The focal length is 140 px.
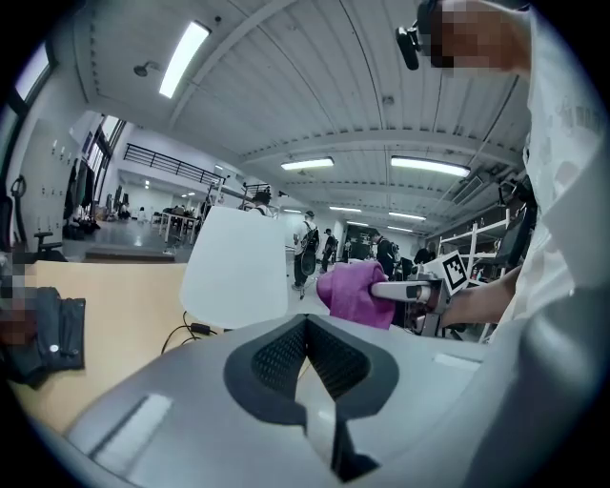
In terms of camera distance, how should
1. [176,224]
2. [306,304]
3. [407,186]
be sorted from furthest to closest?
[176,224] > [407,186] > [306,304]

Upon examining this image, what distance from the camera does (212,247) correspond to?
21.8cm

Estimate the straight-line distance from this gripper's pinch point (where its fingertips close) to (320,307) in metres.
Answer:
2.541

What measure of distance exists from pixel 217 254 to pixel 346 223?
15.660 feet

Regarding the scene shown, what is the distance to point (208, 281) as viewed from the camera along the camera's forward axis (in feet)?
0.686

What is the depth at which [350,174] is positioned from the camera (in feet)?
10.625

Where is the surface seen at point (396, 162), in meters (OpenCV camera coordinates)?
(1.333, -1.183, 1.749)

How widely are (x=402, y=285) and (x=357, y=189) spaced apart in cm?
389.9

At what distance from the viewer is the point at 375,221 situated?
4.354 metres

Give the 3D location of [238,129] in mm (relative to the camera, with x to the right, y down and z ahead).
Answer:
(-1257, -2170, 2180)

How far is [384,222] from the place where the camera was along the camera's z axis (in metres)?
4.283

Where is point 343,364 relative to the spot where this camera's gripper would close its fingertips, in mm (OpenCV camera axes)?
(14, 15, -44)

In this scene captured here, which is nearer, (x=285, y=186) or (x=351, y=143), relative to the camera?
(x=351, y=143)

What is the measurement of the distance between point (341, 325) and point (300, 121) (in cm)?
263.4

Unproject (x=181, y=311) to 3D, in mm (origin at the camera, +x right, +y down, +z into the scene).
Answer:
(-497, 275, 444)

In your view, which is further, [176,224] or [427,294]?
[176,224]

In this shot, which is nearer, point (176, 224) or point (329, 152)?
point (329, 152)

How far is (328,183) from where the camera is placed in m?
3.942

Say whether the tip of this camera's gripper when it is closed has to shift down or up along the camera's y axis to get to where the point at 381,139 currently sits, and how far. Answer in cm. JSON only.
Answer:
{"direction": "up", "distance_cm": 149.6}

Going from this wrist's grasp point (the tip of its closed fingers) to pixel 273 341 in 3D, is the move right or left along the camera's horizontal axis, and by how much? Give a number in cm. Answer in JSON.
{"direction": "left", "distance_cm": 2.6}

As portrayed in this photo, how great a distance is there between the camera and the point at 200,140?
244.1 cm

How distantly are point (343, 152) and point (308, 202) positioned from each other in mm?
2338

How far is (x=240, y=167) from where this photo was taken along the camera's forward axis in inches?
133.18

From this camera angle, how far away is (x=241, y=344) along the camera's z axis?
0.209 ft

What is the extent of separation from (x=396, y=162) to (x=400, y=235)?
10.754 ft

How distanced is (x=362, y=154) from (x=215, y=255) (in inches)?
115.77

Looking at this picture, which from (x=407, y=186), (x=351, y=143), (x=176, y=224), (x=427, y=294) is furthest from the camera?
(x=176, y=224)
